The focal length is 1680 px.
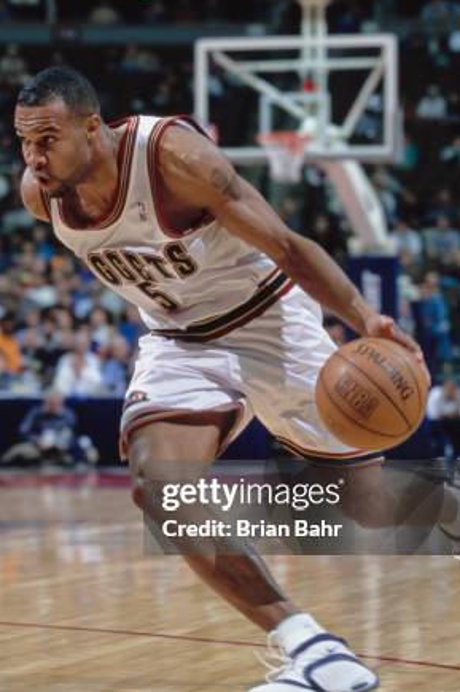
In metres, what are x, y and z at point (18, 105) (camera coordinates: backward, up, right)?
(-4.92, 0.71, -0.62)

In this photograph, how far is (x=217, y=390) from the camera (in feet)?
16.8

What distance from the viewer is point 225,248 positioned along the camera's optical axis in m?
5.22

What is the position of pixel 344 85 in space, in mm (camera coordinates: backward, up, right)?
(-18116, 2819, 1237)

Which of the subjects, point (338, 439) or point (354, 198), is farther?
point (354, 198)

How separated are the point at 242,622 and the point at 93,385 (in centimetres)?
984

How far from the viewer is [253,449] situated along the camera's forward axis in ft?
48.9

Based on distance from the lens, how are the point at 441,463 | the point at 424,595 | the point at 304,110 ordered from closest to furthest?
the point at 424,595 < the point at 441,463 < the point at 304,110

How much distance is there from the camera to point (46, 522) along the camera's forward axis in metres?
11.0

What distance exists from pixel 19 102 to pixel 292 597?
325cm

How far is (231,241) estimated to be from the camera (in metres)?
5.22

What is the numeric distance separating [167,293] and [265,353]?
36 cm

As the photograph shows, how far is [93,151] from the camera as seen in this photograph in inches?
197

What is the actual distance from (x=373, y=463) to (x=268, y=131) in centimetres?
1174

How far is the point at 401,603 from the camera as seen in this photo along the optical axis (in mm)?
7103

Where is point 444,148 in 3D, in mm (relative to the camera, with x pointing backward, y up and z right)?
(-22783, 2679, 2917)

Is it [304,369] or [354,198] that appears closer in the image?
[304,369]

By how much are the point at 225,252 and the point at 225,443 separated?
60cm

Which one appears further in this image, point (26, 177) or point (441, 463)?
point (441, 463)

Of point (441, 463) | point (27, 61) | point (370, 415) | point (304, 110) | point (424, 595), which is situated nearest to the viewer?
point (370, 415)

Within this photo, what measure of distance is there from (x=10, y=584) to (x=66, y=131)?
11.4ft

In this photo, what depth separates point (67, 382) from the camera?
16.3 m

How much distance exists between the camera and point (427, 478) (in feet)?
19.3
